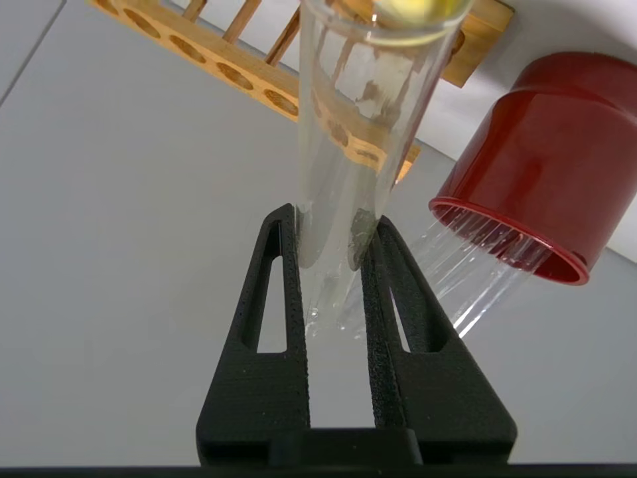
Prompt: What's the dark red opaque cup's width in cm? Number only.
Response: 7.4

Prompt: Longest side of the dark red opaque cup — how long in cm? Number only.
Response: 11.0

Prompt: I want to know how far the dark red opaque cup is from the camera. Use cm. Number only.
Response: 18.1

